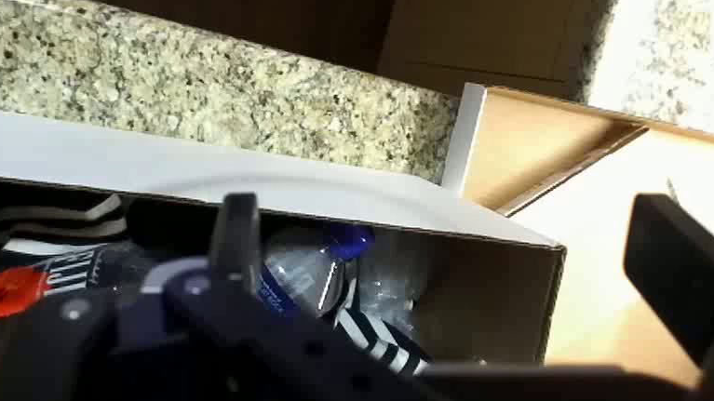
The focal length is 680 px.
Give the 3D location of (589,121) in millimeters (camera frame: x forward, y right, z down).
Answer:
(714, 239, -82)

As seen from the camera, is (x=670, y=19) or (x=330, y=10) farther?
(x=330, y=10)

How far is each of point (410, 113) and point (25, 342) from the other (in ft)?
1.896

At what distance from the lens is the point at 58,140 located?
466 millimetres

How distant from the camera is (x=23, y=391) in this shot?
0.089 metres

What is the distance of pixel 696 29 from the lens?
733 mm

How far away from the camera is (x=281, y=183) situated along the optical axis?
46.8cm

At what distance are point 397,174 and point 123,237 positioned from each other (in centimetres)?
27.1

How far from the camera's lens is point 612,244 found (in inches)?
28.39

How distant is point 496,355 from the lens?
47.7 cm

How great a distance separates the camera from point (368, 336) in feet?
1.817

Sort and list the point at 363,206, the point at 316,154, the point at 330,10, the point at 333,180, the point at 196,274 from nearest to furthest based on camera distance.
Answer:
1. the point at 196,274
2. the point at 363,206
3. the point at 333,180
4. the point at 316,154
5. the point at 330,10

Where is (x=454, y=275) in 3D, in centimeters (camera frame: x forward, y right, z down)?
(54.5, 7.6, 5.9)

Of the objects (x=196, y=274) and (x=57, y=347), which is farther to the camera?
(x=196, y=274)

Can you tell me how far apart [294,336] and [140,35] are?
1.758ft

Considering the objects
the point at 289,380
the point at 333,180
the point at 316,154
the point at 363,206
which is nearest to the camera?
the point at 289,380

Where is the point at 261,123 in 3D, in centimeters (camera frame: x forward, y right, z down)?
(62.2, -8.9, -7.1)

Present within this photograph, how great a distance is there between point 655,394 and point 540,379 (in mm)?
15

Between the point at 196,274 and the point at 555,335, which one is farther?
the point at 555,335

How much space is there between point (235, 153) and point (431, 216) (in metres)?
0.198

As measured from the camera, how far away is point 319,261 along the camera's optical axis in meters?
0.469

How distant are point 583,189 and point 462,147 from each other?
0.447ft

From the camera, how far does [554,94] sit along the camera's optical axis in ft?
2.488
